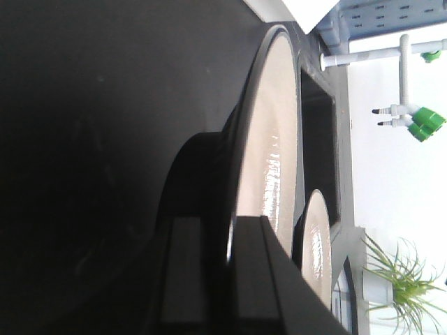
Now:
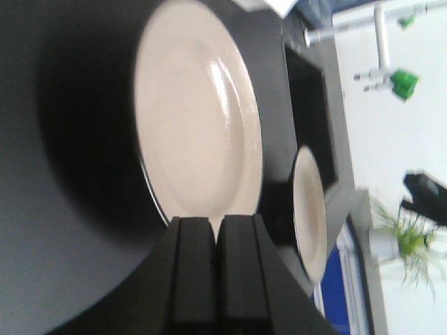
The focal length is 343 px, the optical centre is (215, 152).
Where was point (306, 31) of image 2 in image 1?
[323, 54]
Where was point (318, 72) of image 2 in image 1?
[329, 100]
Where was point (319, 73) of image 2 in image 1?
[330, 101]
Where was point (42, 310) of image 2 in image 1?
out of view
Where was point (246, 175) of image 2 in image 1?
hidden
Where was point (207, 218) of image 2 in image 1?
on the gripper
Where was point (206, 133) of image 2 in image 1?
hidden
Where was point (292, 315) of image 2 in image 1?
on the gripper
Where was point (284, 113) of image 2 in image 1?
hidden
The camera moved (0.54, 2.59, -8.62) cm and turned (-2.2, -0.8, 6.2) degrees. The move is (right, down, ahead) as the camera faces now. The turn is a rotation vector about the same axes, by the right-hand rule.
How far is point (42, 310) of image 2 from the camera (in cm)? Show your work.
In image 1: out of view, so can't triangulate
Estimated depth ≈ 20.6 cm
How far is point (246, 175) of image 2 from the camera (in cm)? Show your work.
In image 1: hidden, so can't triangulate
Estimated depth ≈ 34.6 cm
